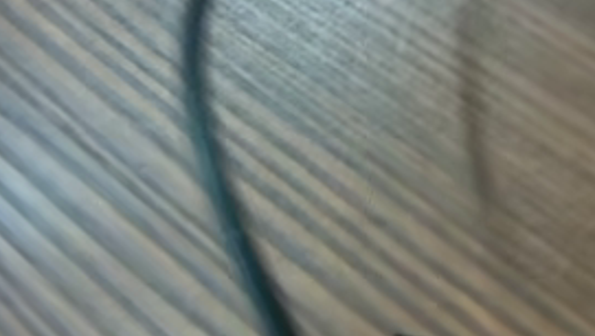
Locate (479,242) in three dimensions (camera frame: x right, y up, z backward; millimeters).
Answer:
(35, -14, -135)

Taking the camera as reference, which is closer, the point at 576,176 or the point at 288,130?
the point at 576,176

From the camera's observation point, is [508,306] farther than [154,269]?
No

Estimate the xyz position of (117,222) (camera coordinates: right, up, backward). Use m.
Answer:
(-0.041, -0.012, -0.170)

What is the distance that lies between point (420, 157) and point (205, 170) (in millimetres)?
49

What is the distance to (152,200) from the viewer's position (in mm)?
166

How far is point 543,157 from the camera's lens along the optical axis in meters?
0.130

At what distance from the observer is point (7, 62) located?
0.183m

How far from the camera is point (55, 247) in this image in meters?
0.177

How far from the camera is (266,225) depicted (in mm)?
154

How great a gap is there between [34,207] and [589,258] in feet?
0.420

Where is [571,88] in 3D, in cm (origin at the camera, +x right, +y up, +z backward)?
(5.1, 1.5, -12.7)

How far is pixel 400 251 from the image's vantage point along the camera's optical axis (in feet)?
0.464

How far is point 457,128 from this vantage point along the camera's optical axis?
0.447 feet

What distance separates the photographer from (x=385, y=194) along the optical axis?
14.3cm

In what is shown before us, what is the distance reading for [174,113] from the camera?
16.3 centimetres

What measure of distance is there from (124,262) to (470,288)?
0.261ft

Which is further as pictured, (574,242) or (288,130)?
(288,130)

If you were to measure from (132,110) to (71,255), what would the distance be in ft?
0.124

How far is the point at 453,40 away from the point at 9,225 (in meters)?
0.117

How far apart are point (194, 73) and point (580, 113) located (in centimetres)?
8.3
